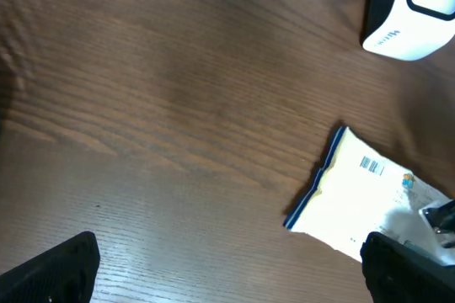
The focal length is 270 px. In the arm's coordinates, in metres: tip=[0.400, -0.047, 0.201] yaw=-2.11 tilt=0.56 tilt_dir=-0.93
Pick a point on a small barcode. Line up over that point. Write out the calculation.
Small barcode: at (369, 163)
Spot straight below the gripper: (182, 194)
Gap right in the image ≈ 0.213 m
Gap up in the image ≈ 0.035 m
Image right, in the arm's axes = (cos(yaw), sin(yaw)) = (cos(-2.11), sin(-2.11)) = (-0.513, -0.858)
Image up, in the arm's axes = (-sin(yaw), cos(yaw)) = (0.858, -0.513)
Move = gap right × image right + gap up × image up = 0.213 × (-0.513, -0.858) + 0.035 × (0.858, -0.513) = (-0.079, -0.201) m
New position = tip + move = (0.400, -0.047) + (-0.079, -0.201) = (0.321, -0.248) m
Distance to move = √((-0.079)² + (-0.201)²) = 0.216 m
Lined up before the move (within 0.02 m)? 0.216 ≥ 0.02, so no
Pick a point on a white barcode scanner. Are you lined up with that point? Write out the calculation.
White barcode scanner: at (409, 25)
Spot straight below the gripper: (182, 194)
Gap right in the image ≈ 0.240 m
Gap up in the image ≈ 0.188 m
Image right, in the arm's axes = (cos(yaw), sin(yaw)) = (cos(-2.11), sin(-2.11)) = (-0.513, -0.858)
Image up, in the arm's axes = (-sin(yaw), cos(yaw)) = (0.858, -0.513)
Move = gap right × image right + gap up × image up = 0.240 × (-0.513, -0.858) + 0.188 × (0.858, -0.513) = (0.038, -0.302) m
New position = tip + move = (0.400, -0.047) + (0.038, -0.302) = (0.438, -0.349) m
Distance to move = √(0.038² + (-0.302)²) = 0.304 m
Lined up (within 0.02 m)? 0.304 ≥ 0.02, so no
